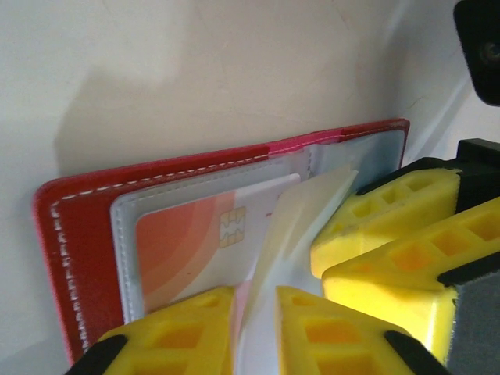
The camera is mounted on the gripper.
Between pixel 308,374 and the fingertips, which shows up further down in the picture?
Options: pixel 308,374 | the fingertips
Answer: pixel 308,374
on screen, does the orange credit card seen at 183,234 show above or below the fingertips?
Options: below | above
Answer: above
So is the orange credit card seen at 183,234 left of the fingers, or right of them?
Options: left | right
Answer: left
